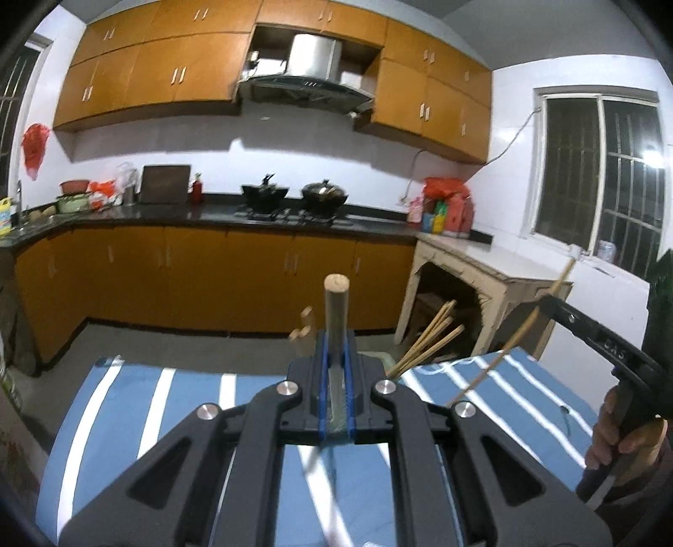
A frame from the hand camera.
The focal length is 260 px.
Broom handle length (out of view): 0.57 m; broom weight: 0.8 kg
From the camera's viewpoint, is the wooden chopstick at pixel x=335, y=311 closer in than the tabletop at pixel x=139, y=404?
yes

In this image, which is closer: the surface at x=143, y=250 or the surface at x=531, y=185?
the surface at x=143, y=250

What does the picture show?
A kitchen with orange-brown cabinets and a stove, seen past a black gripper over a blue and white striped surface with wooden sticks.

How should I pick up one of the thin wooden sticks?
Grip it gently around the middle.

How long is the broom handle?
0.57 m

